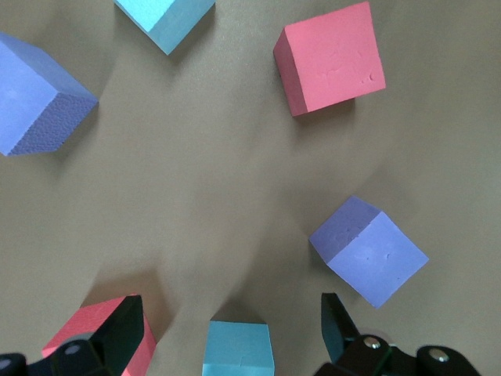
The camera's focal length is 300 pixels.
(1) Which side of the image centre is crowded by the purple block at 32,98, right or left?
Solution: left
(2) Turn this picture through a half turn: is the purple block at 32,98 then on the left or right of it?
Solution: right
(3) If y coordinates were measured upward from the bottom edge of the photo, which of the red-pink block at 79,322 or the purple block at 32,98 would have the larger y?
Solution: the purple block
(4) If you cropped rows off the bottom of the photo one at a time, which of the red-pink block at 79,322 or the purple block at 32,98 would disappear first?
Solution: the red-pink block
